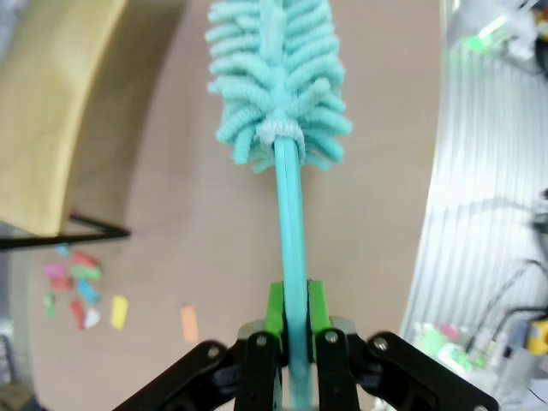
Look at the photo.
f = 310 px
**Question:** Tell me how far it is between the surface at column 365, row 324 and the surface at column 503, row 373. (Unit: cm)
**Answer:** 46.5

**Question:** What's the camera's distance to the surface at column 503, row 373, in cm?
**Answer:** 50.1

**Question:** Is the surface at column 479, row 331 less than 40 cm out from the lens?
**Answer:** No.

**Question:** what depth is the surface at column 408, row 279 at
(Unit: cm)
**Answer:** 38.9

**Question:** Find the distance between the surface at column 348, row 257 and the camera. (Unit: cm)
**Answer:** 39.2

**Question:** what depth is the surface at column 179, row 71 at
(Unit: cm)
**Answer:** 40.4

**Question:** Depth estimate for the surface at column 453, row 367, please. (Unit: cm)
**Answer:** 44.2

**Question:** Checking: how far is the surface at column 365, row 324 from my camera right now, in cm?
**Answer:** 38.8

